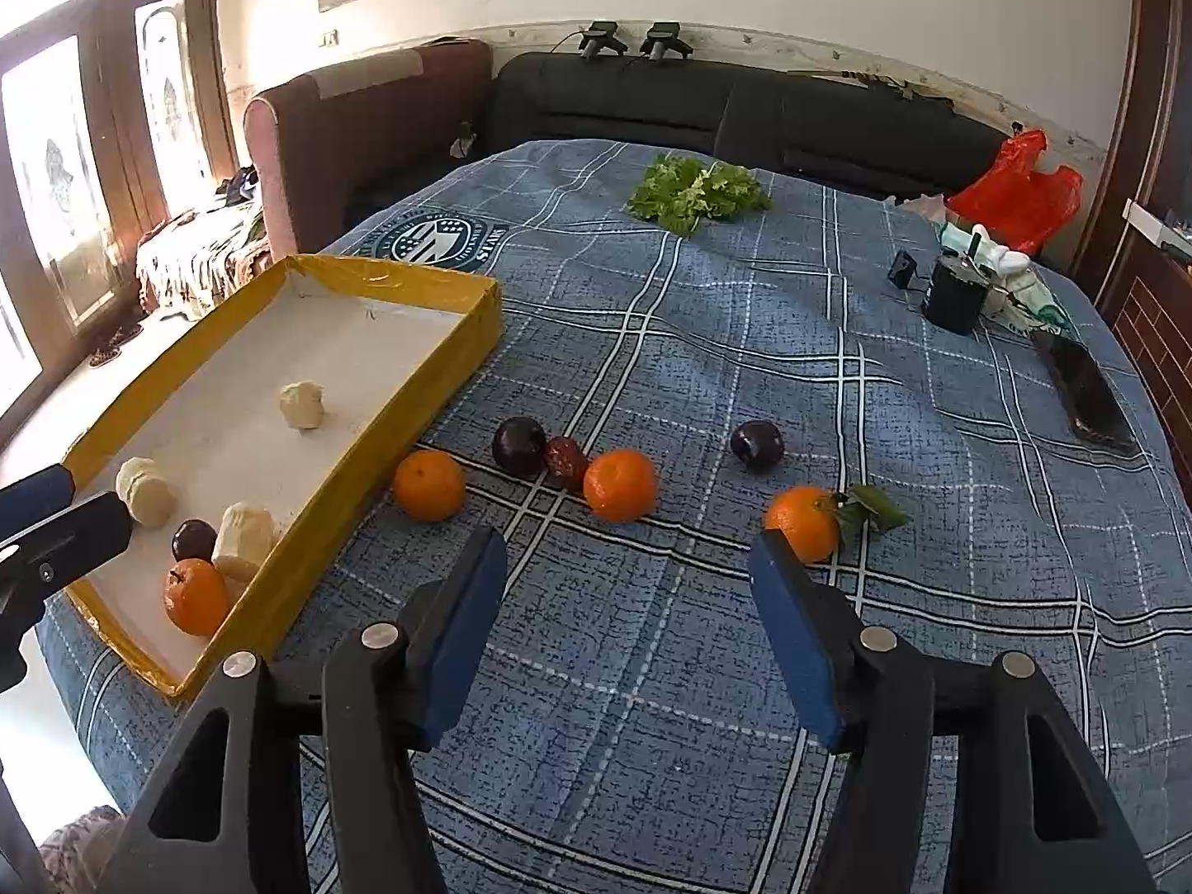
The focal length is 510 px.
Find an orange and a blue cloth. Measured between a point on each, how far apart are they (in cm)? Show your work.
Orange: at (622, 477), depth ≈ 22.8 cm
Blue cloth: at (631, 757), depth ≈ 15.8 cm
Gap across the image ≈ 10.0 cm
Depth gap = 22.8 - 15.8 = 7.0 cm
Total distance = sqrt(gap across the image^2 + depth gap^2) = sqrt(10.0^2 + 7.0^2) = 12.2 cm
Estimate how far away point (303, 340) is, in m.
0.336
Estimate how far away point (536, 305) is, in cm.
38.0
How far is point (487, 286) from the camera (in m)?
0.332
